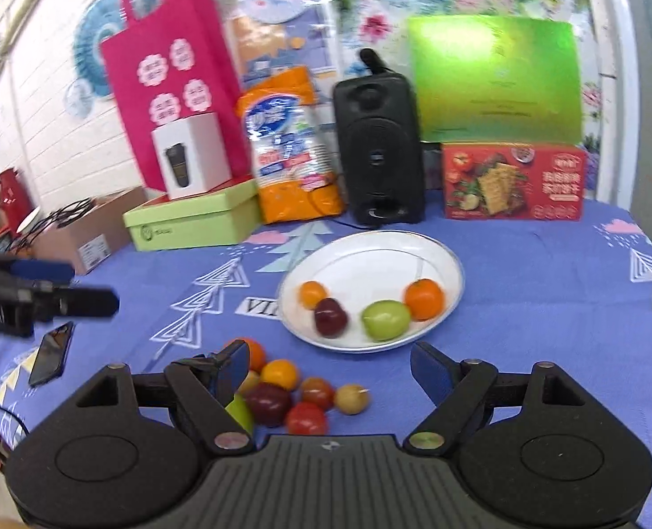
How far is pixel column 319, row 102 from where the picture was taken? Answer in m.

0.544

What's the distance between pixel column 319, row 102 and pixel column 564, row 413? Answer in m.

0.589

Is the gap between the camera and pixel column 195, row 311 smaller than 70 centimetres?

yes

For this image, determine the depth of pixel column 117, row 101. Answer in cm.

55.2

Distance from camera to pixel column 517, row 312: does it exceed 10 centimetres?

yes

